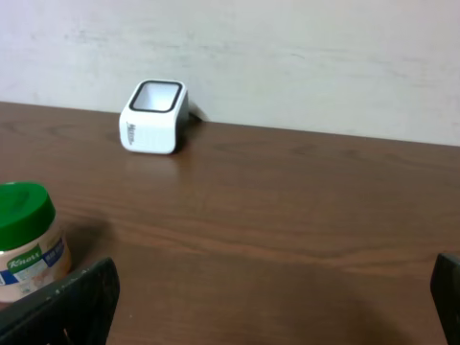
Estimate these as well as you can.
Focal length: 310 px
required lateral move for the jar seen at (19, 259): Left
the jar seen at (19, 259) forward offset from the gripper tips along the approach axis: 11.2 centimeters
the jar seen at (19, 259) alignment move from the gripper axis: Left: 19.2 centimeters; down: 8.7 centimeters
